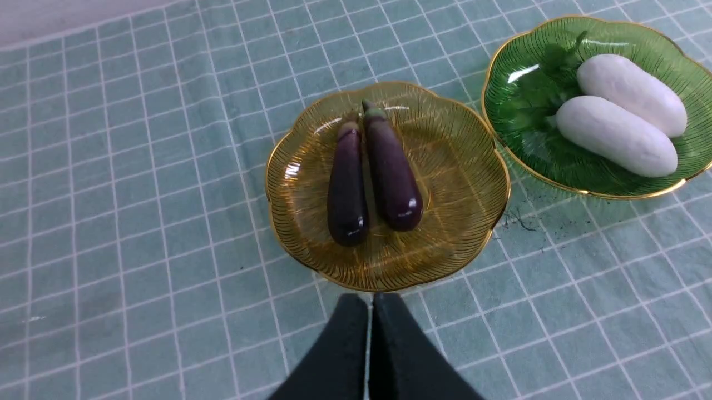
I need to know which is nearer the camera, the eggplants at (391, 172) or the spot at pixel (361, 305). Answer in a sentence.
The spot at pixel (361, 305) is closer to the camera.
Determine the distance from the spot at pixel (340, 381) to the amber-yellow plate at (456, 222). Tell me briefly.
Estimated: 45.4 centimetres.
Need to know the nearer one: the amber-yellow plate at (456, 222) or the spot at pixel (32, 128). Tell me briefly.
The amber-yellow plate at (456, 222), by the look of it.
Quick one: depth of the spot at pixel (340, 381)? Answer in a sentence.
I'd say 7.8 centimetres.
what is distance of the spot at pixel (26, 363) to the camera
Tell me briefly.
Roughly 47.8 centimetres from the viewpoint.
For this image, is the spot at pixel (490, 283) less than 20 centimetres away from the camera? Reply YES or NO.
NO
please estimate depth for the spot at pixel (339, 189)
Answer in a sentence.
It's about 50.2 centimetres away.
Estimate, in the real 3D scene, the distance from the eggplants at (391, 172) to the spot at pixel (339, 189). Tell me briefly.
Estimated: 5.6 centimetres.
